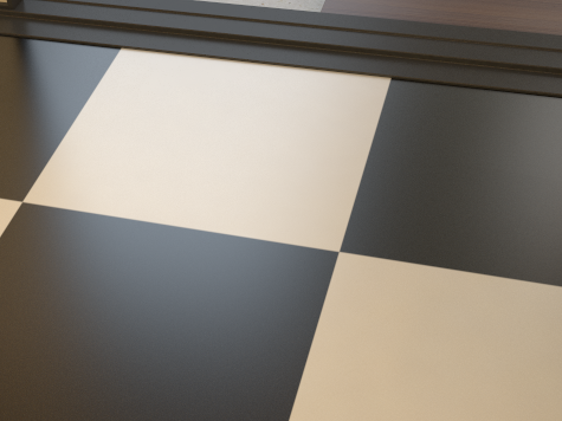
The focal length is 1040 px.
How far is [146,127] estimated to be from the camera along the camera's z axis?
91.0 inches

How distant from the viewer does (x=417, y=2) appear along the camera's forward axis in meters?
2.74

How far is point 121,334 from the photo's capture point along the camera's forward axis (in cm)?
185

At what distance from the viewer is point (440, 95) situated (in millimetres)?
2378

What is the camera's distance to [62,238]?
2.04 metres

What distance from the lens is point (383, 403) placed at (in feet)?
5.67

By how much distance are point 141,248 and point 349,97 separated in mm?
648

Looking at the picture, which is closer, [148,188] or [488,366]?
[488,366]

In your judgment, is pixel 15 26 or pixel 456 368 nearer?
pixel 456 368

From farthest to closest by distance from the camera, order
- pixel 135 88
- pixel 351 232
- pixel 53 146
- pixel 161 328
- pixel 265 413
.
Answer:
1. pixel 135 88
2. pixel 53 146
3. pixel 351 232
4. pixel 161 328
5. pixel 265 413

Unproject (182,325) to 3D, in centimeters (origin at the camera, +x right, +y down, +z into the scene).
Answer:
(-18, 21, 186)

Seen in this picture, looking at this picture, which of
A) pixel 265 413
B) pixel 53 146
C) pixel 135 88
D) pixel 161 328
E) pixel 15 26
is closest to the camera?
pixel 265 413

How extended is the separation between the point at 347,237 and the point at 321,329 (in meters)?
0.25

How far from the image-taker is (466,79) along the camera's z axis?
2.41m

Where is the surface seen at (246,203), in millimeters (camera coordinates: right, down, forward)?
(-70, -13, 2108)

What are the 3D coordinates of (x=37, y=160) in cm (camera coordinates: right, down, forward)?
(-53, -11, 223)

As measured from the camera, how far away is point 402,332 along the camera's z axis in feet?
6.05

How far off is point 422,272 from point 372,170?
0.31 meters

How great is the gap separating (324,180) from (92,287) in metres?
0.54

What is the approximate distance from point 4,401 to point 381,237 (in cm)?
77

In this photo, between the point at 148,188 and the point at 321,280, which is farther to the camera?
the point at 148,188

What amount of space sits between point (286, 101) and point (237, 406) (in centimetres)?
87

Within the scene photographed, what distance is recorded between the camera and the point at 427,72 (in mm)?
2434
